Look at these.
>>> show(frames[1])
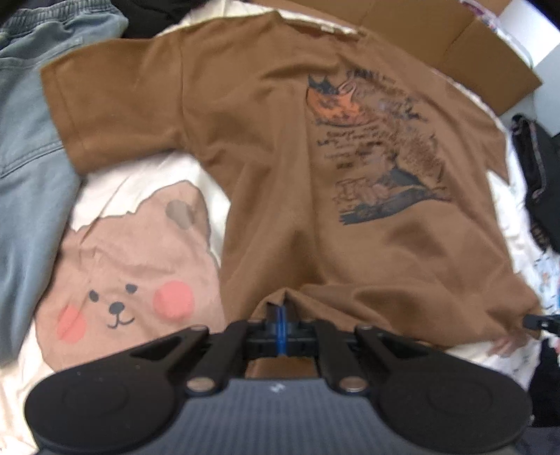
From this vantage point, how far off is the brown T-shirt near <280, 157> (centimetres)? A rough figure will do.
24

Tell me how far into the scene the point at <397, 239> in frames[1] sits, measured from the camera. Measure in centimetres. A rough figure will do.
23

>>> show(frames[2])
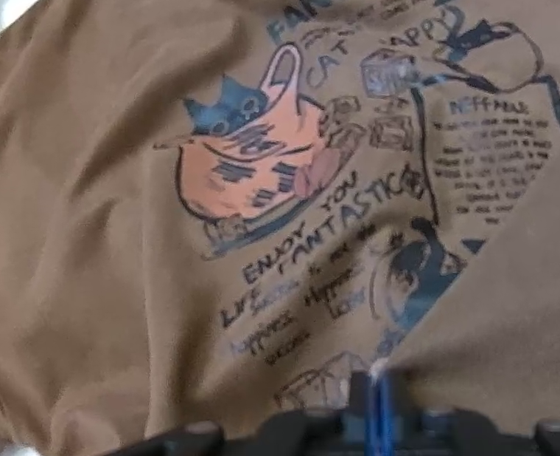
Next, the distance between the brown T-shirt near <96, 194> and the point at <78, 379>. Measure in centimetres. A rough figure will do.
9

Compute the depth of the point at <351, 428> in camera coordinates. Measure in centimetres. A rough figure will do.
11

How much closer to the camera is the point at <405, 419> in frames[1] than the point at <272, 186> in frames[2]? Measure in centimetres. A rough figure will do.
21

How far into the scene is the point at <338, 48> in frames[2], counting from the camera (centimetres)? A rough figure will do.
28

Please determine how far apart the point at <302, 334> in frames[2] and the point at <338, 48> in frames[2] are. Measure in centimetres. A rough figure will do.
16

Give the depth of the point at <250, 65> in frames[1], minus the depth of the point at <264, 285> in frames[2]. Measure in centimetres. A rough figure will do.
6

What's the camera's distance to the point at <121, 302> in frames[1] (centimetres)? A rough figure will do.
19

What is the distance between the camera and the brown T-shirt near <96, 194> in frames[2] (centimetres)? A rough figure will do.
27

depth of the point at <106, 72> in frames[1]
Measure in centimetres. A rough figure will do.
20

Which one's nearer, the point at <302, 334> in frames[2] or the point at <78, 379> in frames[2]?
point at <302, 334> in frames[2]

